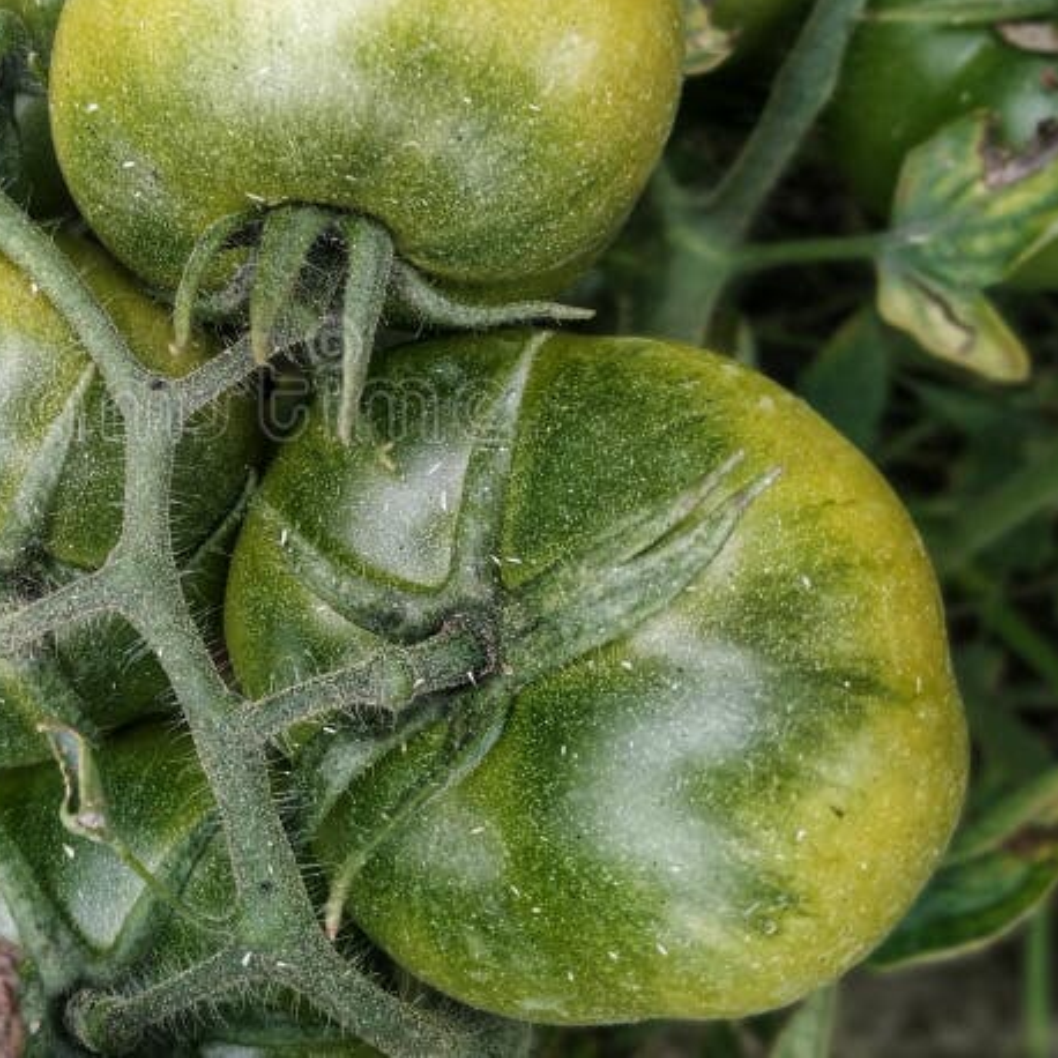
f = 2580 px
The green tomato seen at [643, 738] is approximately 2.9 in in width.
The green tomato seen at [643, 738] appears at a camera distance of 9.8 in.
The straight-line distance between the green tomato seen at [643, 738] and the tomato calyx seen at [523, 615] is 0.7 in.
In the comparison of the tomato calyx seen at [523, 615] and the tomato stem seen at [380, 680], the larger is the tomato calyx.
